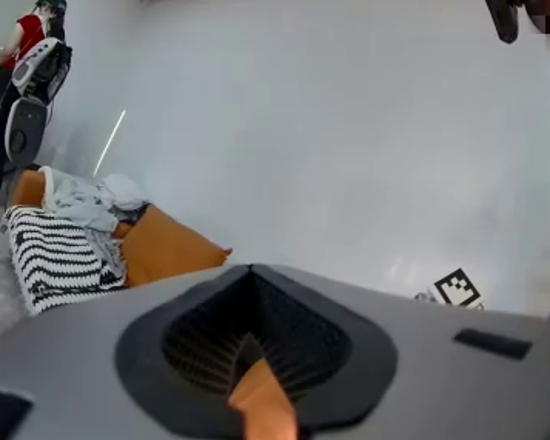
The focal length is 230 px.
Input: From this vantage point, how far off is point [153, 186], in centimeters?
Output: Its depth is about 133.3 centimeters.
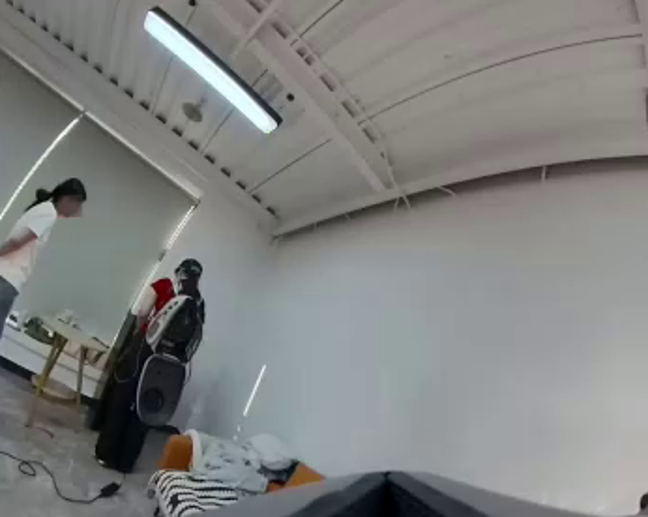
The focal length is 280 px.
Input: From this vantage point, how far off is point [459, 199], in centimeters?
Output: Its depth is about 187.1 centimeters.
